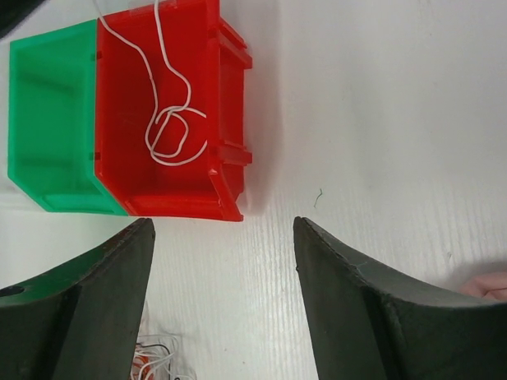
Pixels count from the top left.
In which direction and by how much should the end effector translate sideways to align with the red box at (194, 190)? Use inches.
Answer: left 1.1 in
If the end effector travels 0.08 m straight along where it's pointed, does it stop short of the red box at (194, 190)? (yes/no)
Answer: yes
